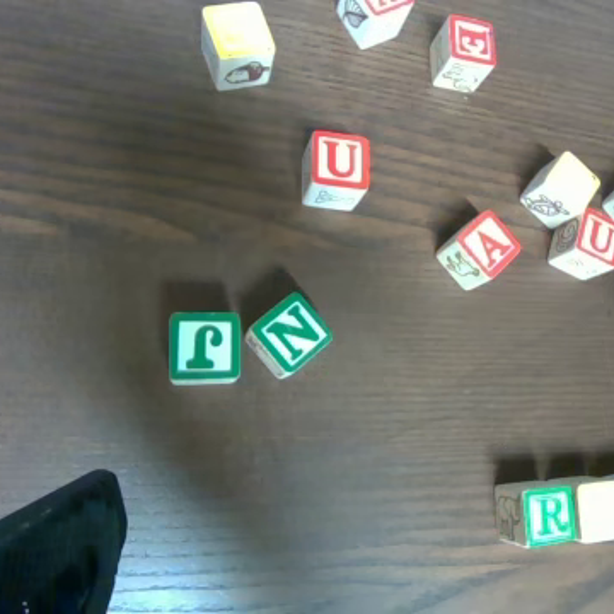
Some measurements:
(1) If this photo were flipped top-to-bottom, would the red-lettered cube at (336, 164) appear to the left or right of the green block at (203, 333)?
Solution: right
(2) Which way should the camera turn, left or right, for the green block at (203, 333) to leave the frame before whatever is at the centre of the current view does?
Solution: right
(3) With a gradient filter shading the upper part of the frame, which of the yellow block at (244, 45) or the green block at (203, 333) receives heavier shading?
Solution: the yellow block
(4) With pixel rows counted downward from the top edge, which has the smaller row number, the green block at (203, 333) or the yellow block at (244, 45)?
Solution: the yellow block
